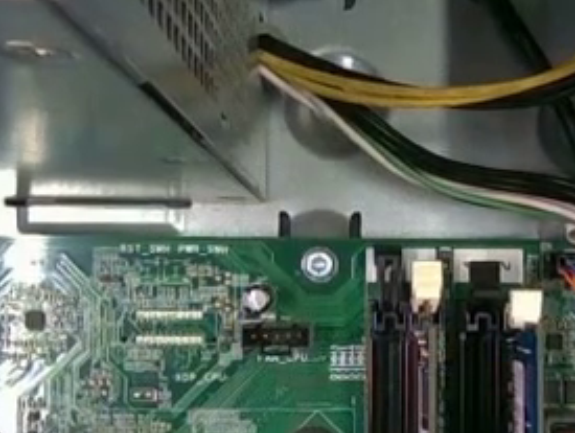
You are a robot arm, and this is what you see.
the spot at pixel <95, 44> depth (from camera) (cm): 6.8
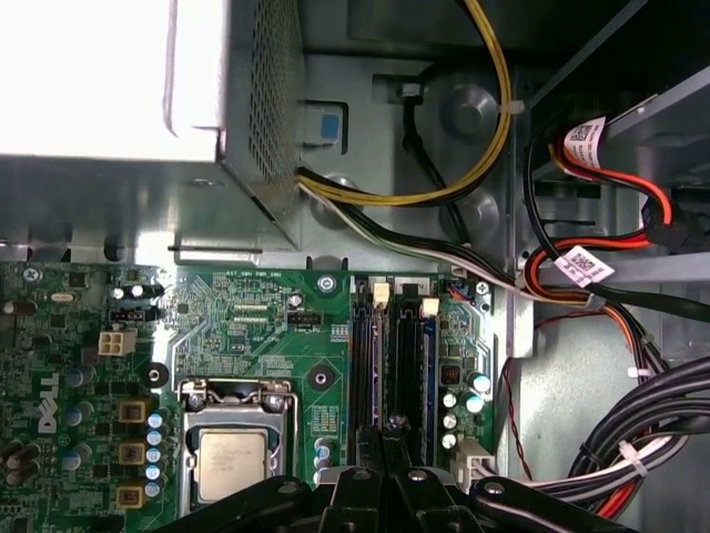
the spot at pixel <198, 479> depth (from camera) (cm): 19.2
